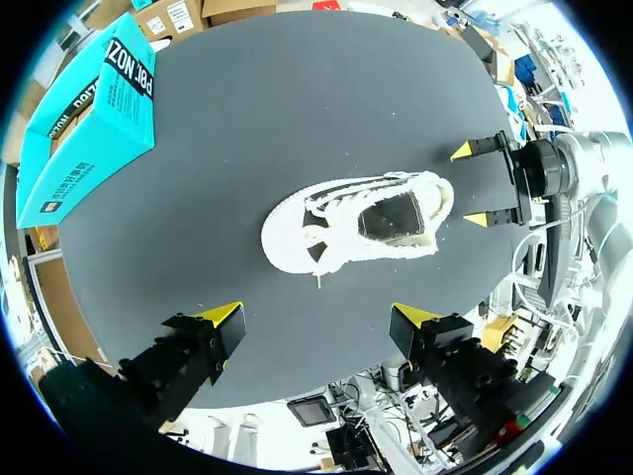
**In this image, which is closer: point <161, 235> or point <470, 111>?
[A] point <470, 111>
[B] point <161, 235>**
B

**the depth at point <435, 79>?
[A] 141 mm
[B] 287 mm**
B

**What distance separates point <435, 79> from point <167, 243>?
[A] 357 mm
[B] 552 mm
[C] 231 mm**
B

**How far is point <283, 332> from me, looking through this camera?
[A] 276 mm
[B] 144 mm
[C] 39 mm
[D] 75 mm**
A

**From this vantage point, how far off is point <167, 243>?
[A] 166 mm
[B] 235 mm**
B

**What's the depth of point <386, 59> in this frame?
[A] 266 mm
[B] 509 mm**
A

